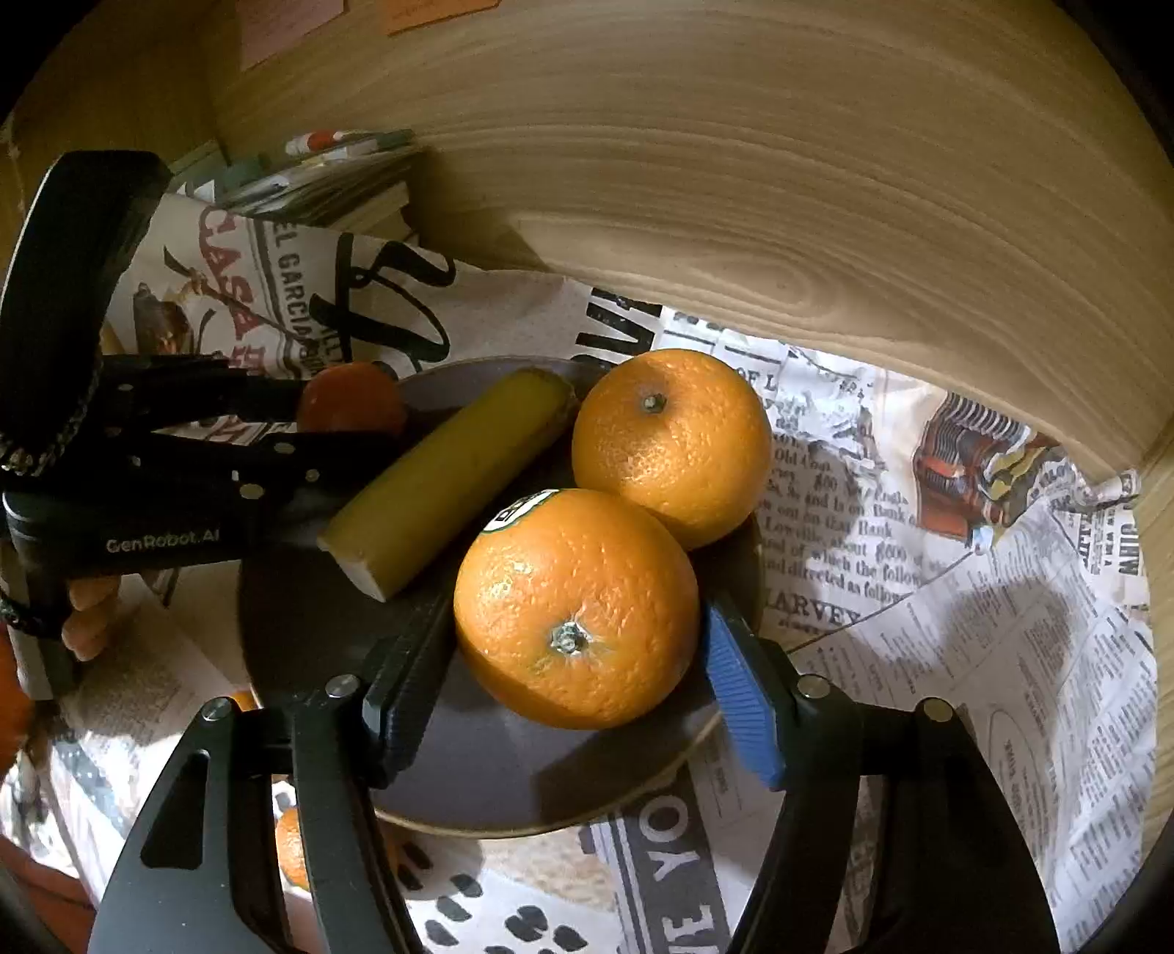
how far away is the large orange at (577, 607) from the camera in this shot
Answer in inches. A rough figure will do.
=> Depth: 4 inches.
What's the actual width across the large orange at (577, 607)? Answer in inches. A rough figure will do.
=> Roughly 2 inches.
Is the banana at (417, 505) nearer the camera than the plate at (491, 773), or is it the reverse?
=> The plate is nearer the lens.
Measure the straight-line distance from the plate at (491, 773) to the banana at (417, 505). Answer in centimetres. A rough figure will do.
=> 9 centimetres or so.
